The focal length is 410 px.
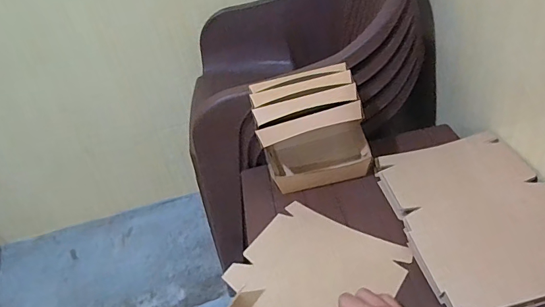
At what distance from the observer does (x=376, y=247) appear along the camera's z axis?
2.121ft

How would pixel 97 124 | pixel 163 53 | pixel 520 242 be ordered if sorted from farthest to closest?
pixel 97 124 > pixel 163 53 > pixel 520 242

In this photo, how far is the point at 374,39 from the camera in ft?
2.485

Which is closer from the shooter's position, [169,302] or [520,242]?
[520,242]

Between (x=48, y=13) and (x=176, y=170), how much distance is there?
667 millimetres

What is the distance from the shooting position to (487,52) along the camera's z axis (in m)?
0.730

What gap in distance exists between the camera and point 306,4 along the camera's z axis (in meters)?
1.166

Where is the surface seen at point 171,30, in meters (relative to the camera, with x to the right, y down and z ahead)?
(-0.321, -0.398, 1.340)

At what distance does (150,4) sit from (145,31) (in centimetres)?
8.9

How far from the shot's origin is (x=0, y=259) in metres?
1.663

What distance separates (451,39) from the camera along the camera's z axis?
837 mm

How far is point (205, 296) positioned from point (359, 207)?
819 mm

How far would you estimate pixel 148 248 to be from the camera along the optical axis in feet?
5.086

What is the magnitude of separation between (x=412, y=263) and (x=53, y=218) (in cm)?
152.4

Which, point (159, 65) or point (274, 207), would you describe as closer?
point (274, 207)

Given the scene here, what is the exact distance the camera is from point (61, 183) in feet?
5.414

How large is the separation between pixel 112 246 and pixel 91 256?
7.1 cm

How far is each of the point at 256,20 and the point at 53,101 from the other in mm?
750

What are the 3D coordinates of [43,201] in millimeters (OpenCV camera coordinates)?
(-864, 176, 1674)

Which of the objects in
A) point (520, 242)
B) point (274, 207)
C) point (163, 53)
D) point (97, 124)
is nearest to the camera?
point (520, 242)

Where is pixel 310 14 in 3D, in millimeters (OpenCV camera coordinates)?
(112, -406, 1173)

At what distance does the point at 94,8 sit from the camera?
4.239 feet

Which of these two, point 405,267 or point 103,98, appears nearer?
point 405,267
